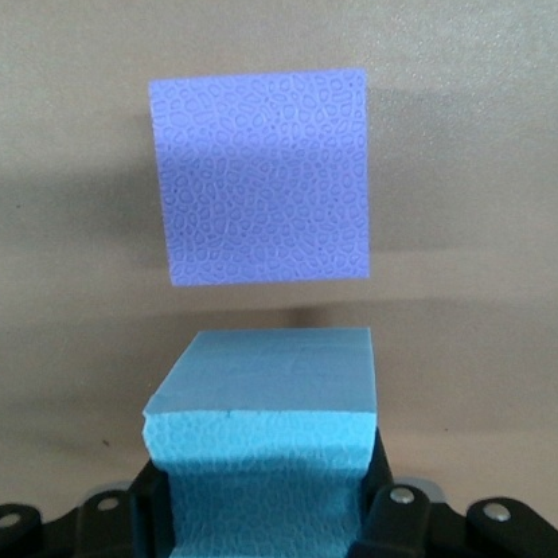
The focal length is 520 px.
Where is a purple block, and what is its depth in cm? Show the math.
Pixel: (261, 153)
Edge pixels: (160, 182), (366, 172)
Span in pixels = sqrt((366 - 160)**2 + (182 - 172)**2) = 206 px
Real span ~ 5.9 cm
Distance = focal length * real span / span in pixels = 520 * 5.9 / 206 = 14.9 cm
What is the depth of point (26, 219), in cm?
21.1
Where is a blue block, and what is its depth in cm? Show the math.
Pixel: (261, 422)
Edge pixels: (152, 459), (369, 459)
Span in pixels = 369 - 152 = 217 px
Real span ~ 5.5 cm
Distance = focal length * real span / span in pixels = 520 * 5.5 / 217 = 13.2 cm
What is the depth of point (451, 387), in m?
0.23
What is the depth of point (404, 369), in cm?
22.4
